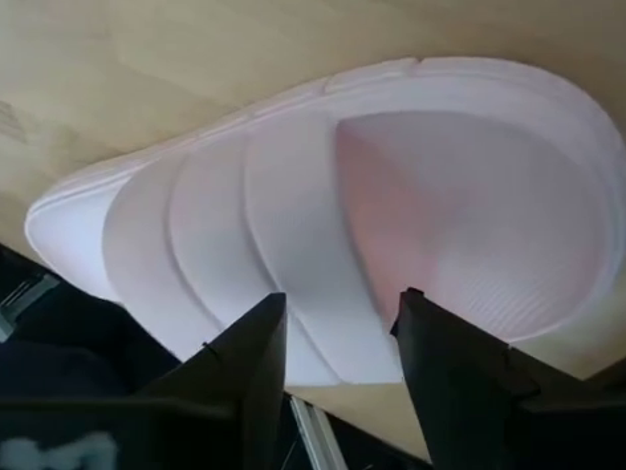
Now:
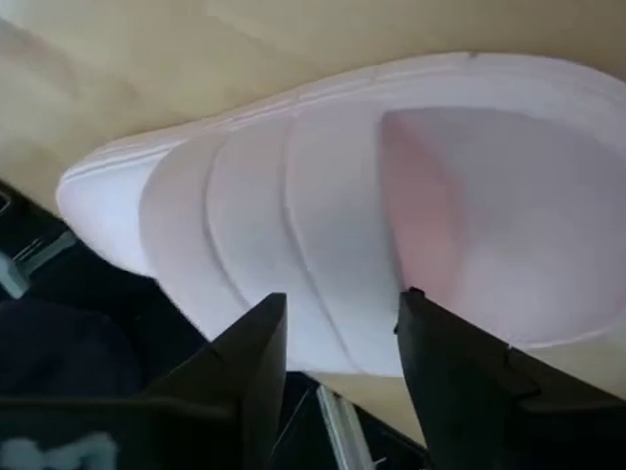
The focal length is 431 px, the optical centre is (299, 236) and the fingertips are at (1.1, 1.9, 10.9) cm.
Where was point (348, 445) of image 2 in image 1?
[323, 454]
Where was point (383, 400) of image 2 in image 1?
[357, 407]
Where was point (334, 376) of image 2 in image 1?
[302, 386]
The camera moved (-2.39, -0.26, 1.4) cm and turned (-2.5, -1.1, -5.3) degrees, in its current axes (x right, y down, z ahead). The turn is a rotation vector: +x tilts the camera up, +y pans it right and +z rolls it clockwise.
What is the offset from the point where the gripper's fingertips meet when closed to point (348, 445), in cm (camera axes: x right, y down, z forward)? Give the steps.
Match in image 1: (323, 454)
Lens distortion: small
Without the rotation = (323, 454) rotated by (2.5, 1.1, 5.3) degrees = (312, 433)
Disparity in x = 312 - 348 = -36 px
Pixels from centre = 312 - 299 = 13 px
Depth = (focal length · move right - pixels from centre · move ahead) / disparity = (431 · (-2.39) - 13 · 1.4) / (-36) = (-1030.09 - 18.2) / (-36) = -1048.29 / (-36) = 29.1 cm
Right of the camera = (x - centre x) · depth / focal length = (348 - 299) · 29.1 / 431 = 3.3 cm
Down from the camera = (y - centre y) · depth / focal length = (445 - 236) · 29.1 / 431 = 14.1 cm
Offset = (right, down, depth) - fingertips = (3.3, 14.1, 29.1) - (1.1, 1.9, 10.9) = (2.2, 12.2, 18.2) cm
Would closing now pinch that exact spot? no
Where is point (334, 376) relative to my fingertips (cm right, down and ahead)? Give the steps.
Match in image 1: (302, 386)
Lens distortion: small
Without the rotation = (302, 386) rotated by (2.5, 1.1, 5.3) degrees = (297, 365)
Disparity in x = 297 - 334 = -37 px
Pixels from centre = 297 - 299 = -2 px
Depth = (focal length · move right - pixels from centre · move ahead) / disparity = (431 · (-2.39) - (-2) · 1.4) / (-37) = (-1030.09 - (-2.8)) / (-37) = -1027.29 / (-37) = 27.8 cm
Right of the camera = (x - centre x) · depth / focal length = (334 - 299) · 27.8 / 431 = 2.3 cm
Down from the camera = (y - centre y) · depth / focal length = (376 - 236) · 27.8 / 431 = 9.0 cm
Offset = (right, down, depth) - fingertips = (2.3, 9.0, 27.8) - (1.1, 1.9, 10.9) = (1.2, 7.1, 16.9) cm
Would closing now pinch that exact spot? no
